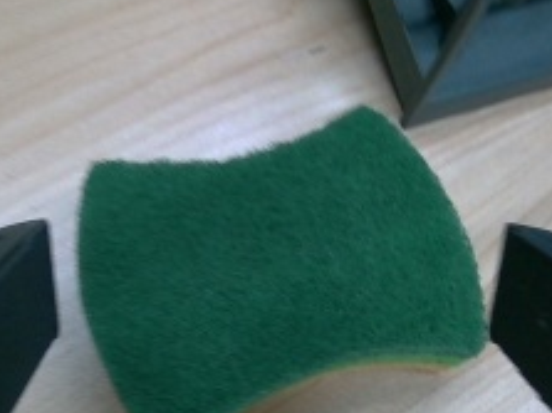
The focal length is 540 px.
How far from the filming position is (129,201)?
0.443 feet

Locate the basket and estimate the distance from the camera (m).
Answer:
[491,33], 0.196 m

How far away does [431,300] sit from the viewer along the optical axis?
5.49 inches

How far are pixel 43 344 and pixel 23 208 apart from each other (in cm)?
7.8

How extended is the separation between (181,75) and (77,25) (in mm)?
43

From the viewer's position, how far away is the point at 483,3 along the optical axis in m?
0.150

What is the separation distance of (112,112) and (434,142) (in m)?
0.113

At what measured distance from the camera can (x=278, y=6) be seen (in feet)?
0.699

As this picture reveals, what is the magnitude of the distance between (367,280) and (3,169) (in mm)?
114

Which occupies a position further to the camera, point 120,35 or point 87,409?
point 120,35

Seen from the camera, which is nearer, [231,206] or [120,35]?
[231,206]

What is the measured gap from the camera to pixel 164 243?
132 millimetres

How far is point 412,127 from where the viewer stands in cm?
19.7

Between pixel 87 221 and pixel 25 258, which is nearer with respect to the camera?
pixel 25 258

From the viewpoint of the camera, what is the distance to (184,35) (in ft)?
0.649

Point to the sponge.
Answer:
[280, 280]

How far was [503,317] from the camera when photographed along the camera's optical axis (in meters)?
0.099

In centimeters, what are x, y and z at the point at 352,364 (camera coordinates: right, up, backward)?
(1.8, -3.9, -13.3)

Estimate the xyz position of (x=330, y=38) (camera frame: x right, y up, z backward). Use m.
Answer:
(0.020, 0.064, -0.210)
